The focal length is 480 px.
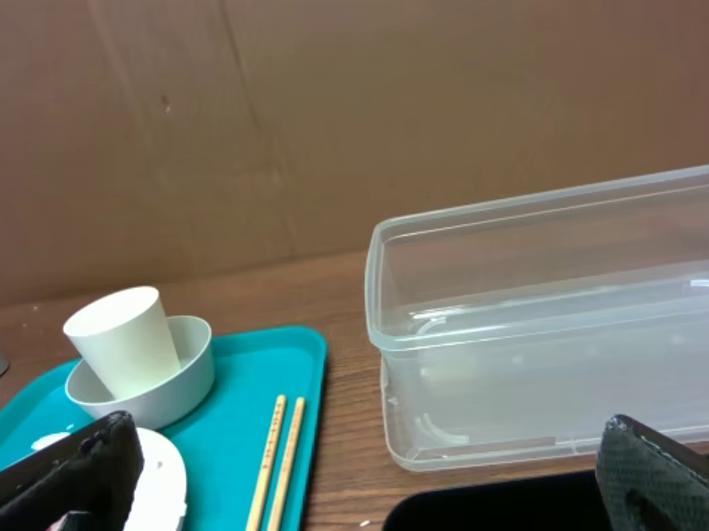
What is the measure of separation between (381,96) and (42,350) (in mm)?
503

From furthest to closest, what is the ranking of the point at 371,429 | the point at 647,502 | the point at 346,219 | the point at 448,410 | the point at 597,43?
1. the point at 346,219
2. the point at 597,43
3. the point at 371,429
4. the point at 448,410
5. the point at 647,502

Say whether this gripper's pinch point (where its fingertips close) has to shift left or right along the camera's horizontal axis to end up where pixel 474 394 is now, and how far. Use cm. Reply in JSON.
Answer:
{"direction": "right", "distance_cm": 7.4}

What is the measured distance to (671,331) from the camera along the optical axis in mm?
258

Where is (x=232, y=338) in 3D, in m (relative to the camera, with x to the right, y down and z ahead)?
(-0.120, 0.072, 0.476)

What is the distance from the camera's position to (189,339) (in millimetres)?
438

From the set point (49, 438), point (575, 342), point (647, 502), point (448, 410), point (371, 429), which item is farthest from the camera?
point (49, 438)

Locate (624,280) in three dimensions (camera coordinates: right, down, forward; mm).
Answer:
(249, 14, 433)

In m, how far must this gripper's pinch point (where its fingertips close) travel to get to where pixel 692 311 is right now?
0.231

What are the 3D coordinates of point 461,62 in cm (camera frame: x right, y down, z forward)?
(12.0, -22.8, 53.1)

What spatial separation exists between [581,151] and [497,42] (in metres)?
0.164

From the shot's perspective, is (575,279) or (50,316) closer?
(575,279)

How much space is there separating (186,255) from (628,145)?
0.584m

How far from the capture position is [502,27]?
1.677 feet

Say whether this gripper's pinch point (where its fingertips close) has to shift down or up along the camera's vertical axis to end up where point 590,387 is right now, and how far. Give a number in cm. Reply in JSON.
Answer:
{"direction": "down", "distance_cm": 4.1}

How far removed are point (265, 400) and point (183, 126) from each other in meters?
0.366

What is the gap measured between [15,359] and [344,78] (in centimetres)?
50.9

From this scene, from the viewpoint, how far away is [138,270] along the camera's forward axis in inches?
27.22

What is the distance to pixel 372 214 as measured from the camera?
24.47 inches

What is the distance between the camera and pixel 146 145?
1.982 feet

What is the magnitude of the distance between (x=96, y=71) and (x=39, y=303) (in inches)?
14.27

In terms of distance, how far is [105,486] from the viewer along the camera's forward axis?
85mm

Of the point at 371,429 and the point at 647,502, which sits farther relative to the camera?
the point at 371,429

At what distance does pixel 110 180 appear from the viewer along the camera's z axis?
2.070 ft

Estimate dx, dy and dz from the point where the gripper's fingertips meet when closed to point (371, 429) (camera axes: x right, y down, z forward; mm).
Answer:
(10, 85, 253)

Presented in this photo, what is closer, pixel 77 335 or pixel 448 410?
pixel 448 410

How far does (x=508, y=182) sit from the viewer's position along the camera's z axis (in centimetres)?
58.5
